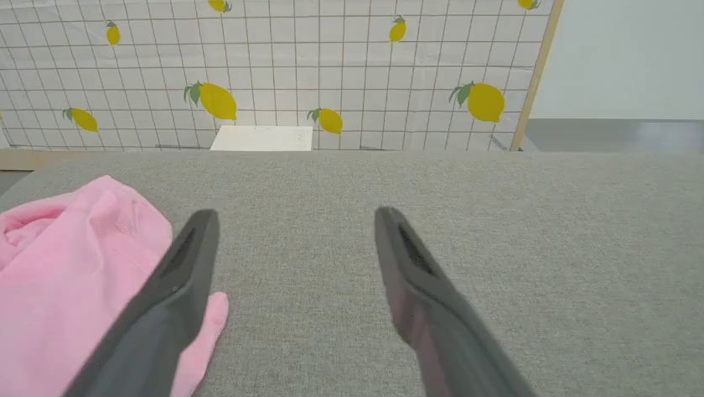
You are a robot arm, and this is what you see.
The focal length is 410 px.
**does the camera sit more than 0.29 m from the surface at column 555, row 160**
Yes

**Which one is more distant from the lens: the surface at column 427, row 104 or the surface at column 287, row 320?**
The surface at column 427, row 104

**Looking at this photo, what's the depth of the surface at column 268, row 212 (meters)? A rough figure will do.**
About 0.35 m

**Looking at this photo, what's the depth of the surface at column 328, row 73 (meters)? A rough figure will do.**
About 0.88 m

**Depth check: which is nearer the camera, the surface at column 398, row 163 or the surface at column 32, row 96?**
The surface at column 398, row 163

